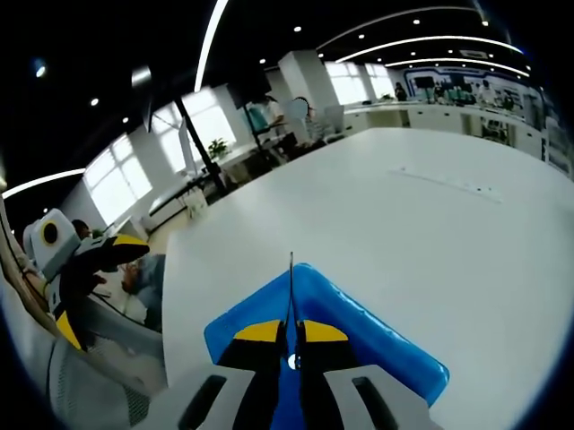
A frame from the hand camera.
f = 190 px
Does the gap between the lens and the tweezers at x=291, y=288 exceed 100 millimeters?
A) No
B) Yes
B) Yes
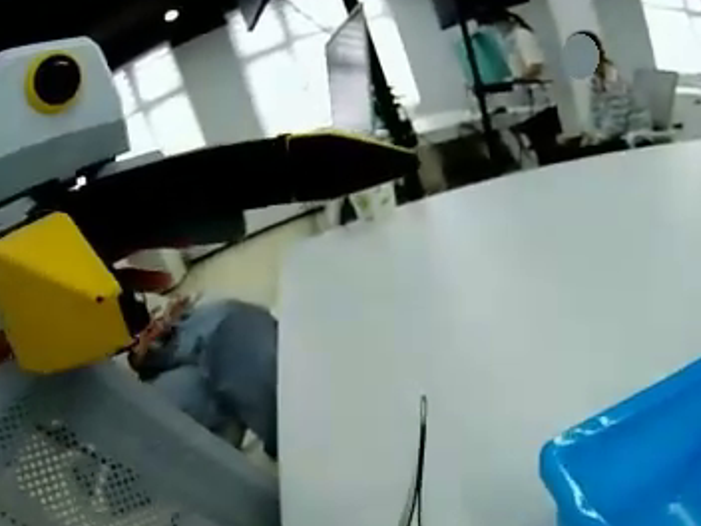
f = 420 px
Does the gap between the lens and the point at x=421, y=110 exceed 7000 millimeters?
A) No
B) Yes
A) No
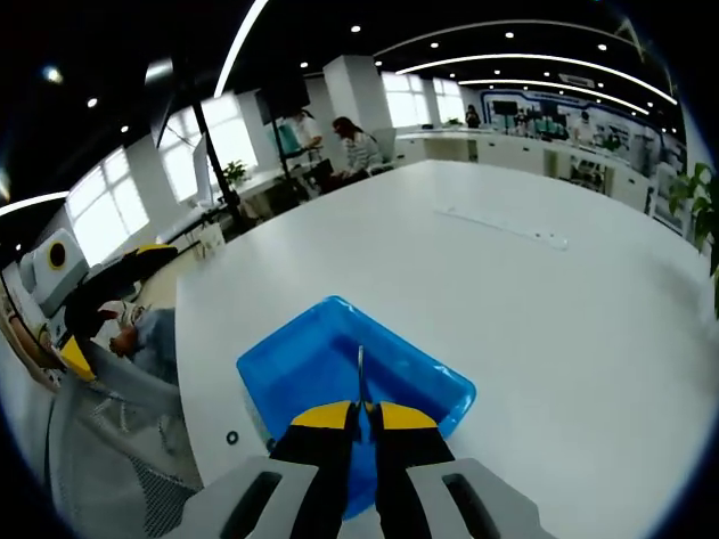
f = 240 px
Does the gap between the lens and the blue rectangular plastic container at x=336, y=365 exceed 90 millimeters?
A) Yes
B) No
A) Yes
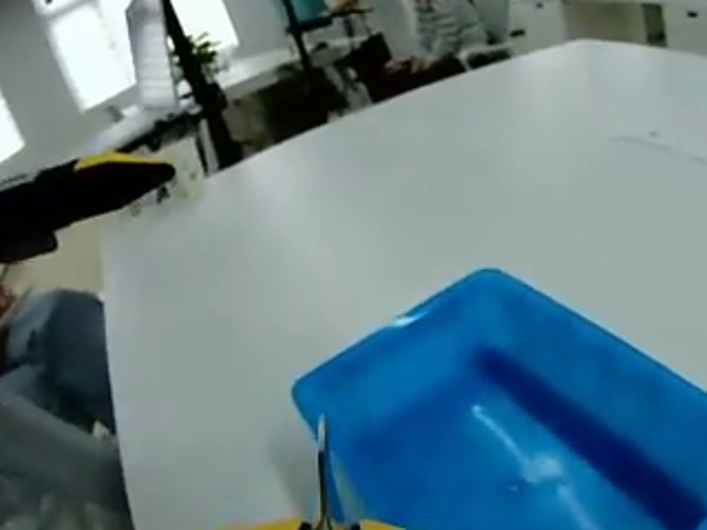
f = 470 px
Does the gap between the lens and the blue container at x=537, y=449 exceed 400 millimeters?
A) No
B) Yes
A) No
